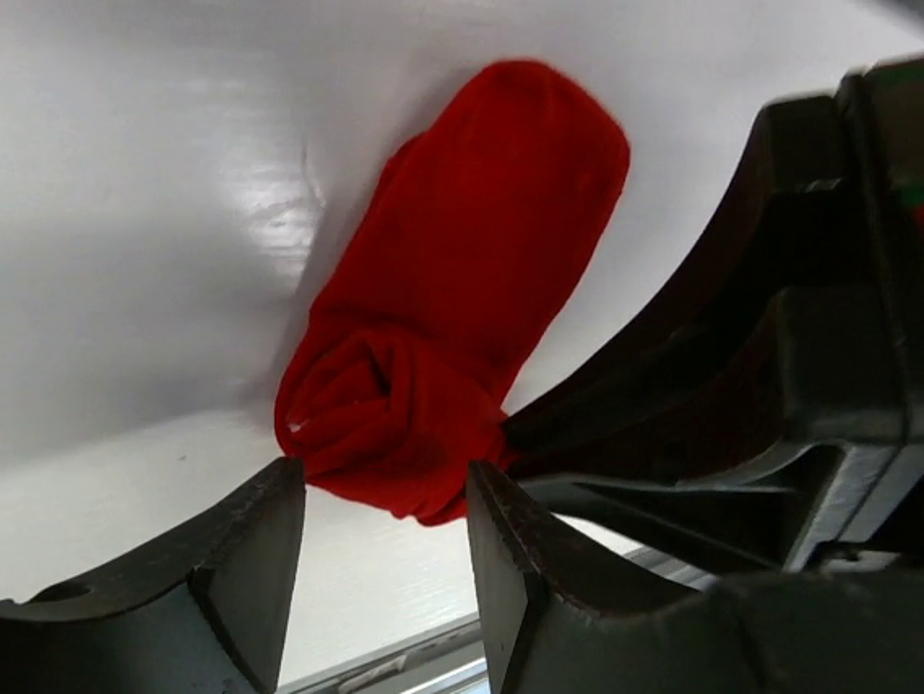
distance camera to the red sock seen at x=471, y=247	17 cm
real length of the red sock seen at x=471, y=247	12 cm
